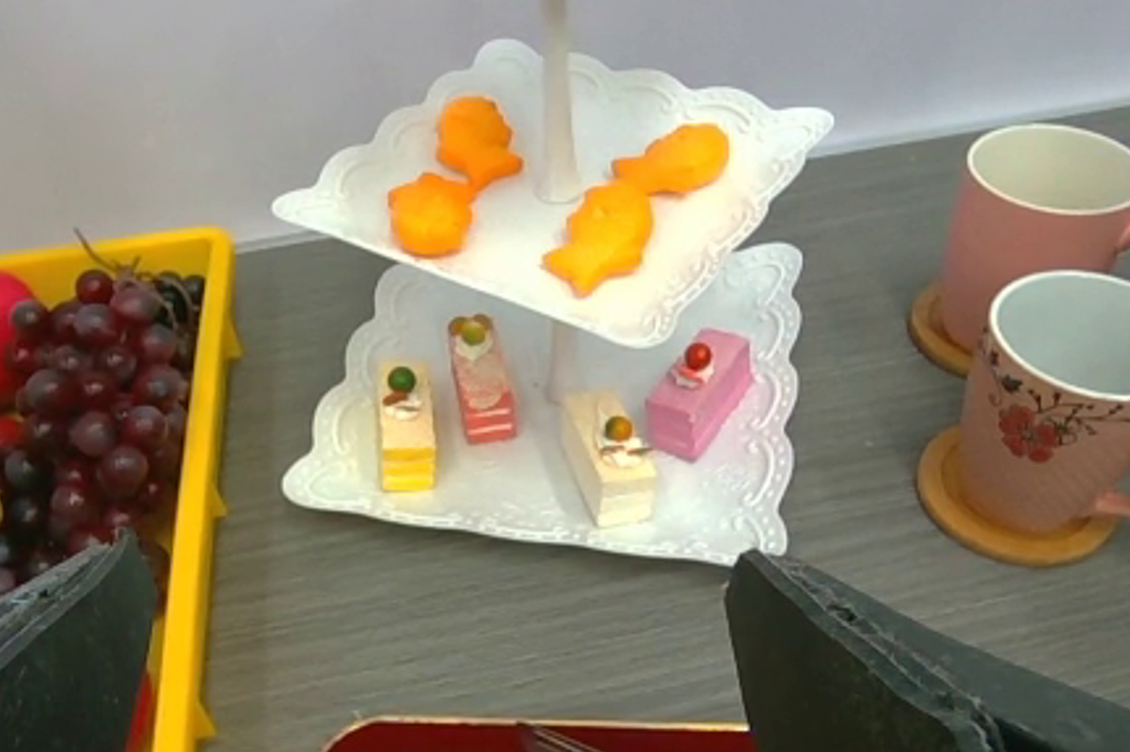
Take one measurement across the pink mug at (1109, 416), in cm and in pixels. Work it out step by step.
Actual size ≈ 10.6 cm
Edges: (1095, 275), (1119, 514)
Size in the image = √((1119 - 1095)² + (514 - 275)²) = 240 px
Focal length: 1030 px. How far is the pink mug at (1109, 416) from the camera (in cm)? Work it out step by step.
Depth = focal length · actual size / size in the image = 1030 · 10.6 / 240 = 45.5 cm
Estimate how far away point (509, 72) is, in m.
0.536
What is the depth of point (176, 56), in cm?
63.2
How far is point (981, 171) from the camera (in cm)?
52.3
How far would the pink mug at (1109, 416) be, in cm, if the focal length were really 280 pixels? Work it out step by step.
Depth = focal length · actual size / size in the image = 280 · 10.6 / 240 = 12.4 cm
